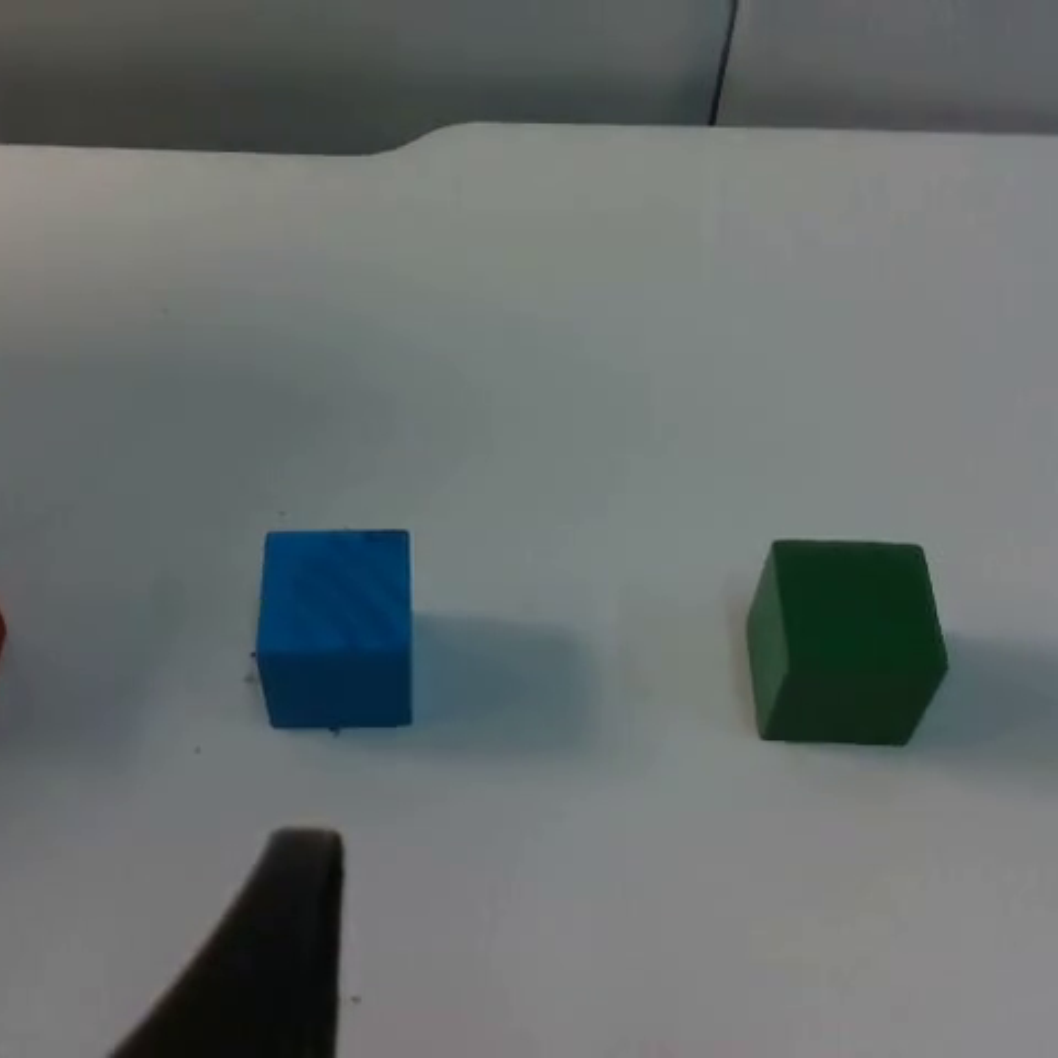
approx. length of the blue cube seen at <336, 629>:
69 millimeters
grip width for the green cube seen at <843, 640>:
69 millimeters
the blue cube seen at <336, 629> aperture needed:
49 millimeters
